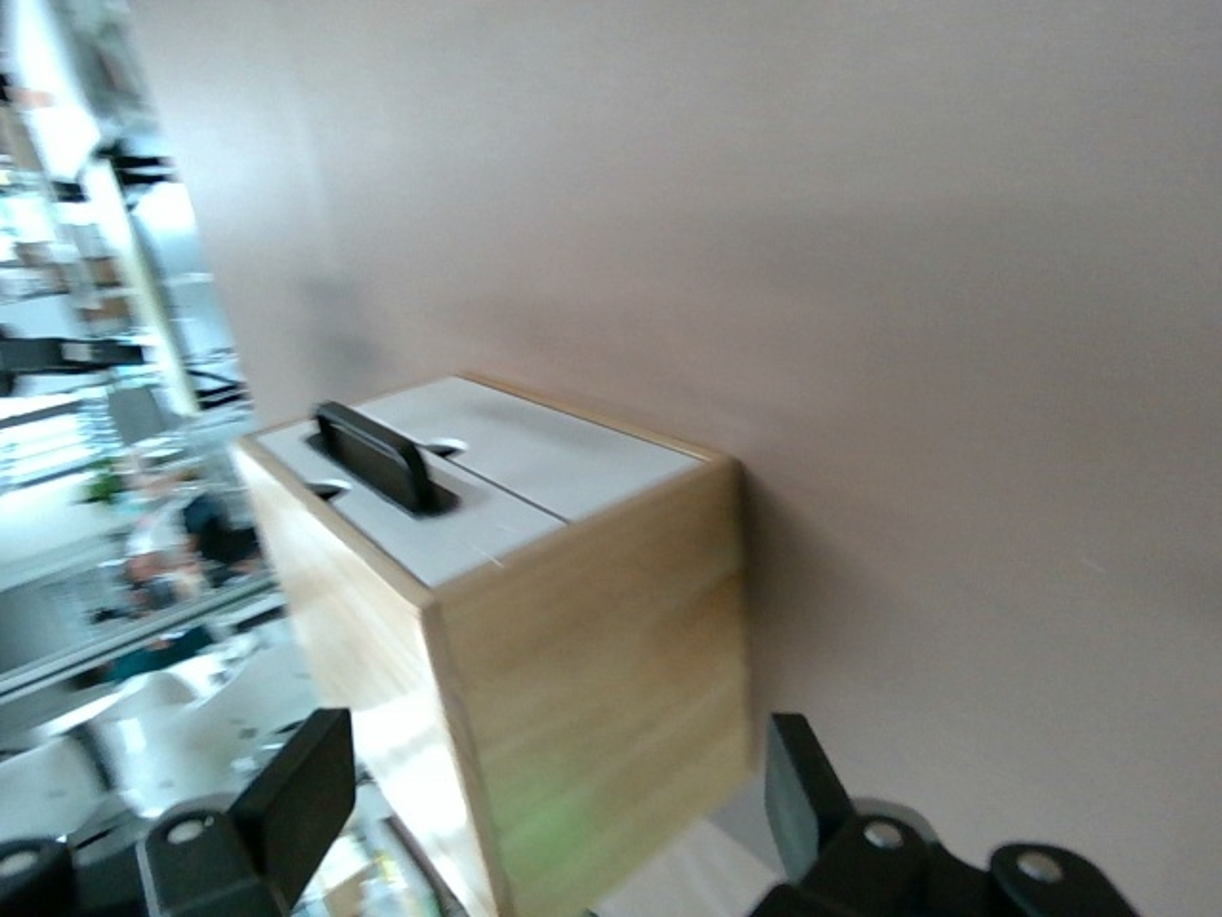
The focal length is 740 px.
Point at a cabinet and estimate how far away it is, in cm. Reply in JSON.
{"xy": [575, 652], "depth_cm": 38.8}
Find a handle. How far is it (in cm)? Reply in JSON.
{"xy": [384, 455], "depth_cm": 42.2}
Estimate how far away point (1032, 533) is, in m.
0.301
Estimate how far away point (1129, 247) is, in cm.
24.0
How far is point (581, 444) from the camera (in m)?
0.464
